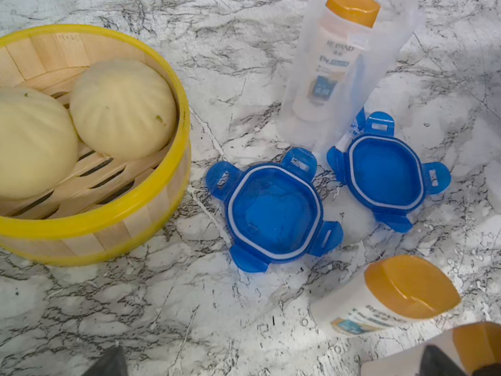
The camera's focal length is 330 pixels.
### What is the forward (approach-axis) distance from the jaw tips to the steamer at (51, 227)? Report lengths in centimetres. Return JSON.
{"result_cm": 9.2}

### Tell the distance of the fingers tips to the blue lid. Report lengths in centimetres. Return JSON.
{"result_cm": 18.9}

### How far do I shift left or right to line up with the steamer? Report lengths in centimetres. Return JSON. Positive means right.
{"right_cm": -12.3}

